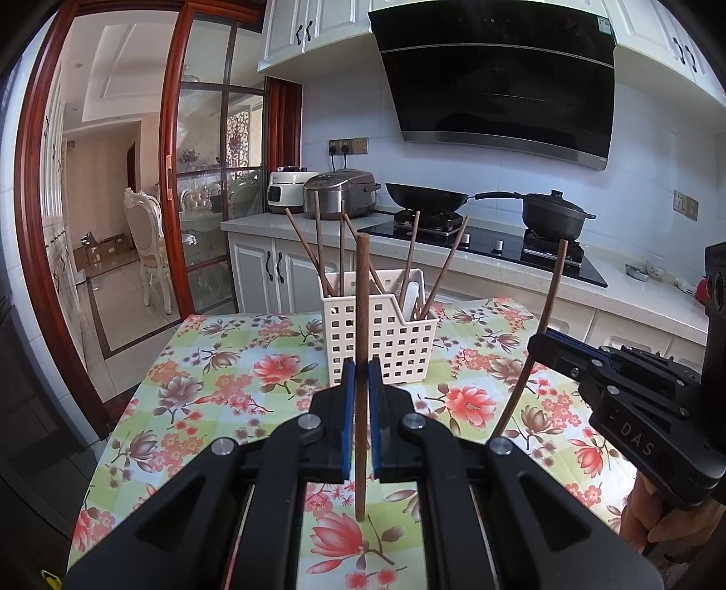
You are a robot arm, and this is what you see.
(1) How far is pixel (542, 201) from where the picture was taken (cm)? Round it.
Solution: 70 centimetres
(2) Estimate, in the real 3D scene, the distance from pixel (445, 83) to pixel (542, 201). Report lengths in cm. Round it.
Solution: 59 centimetres
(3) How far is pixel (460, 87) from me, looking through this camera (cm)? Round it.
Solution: 79 centimetres
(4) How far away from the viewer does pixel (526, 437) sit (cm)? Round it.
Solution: 29 centimetres
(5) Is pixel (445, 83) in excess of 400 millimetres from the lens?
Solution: yes
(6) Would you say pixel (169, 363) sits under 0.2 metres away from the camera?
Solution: no
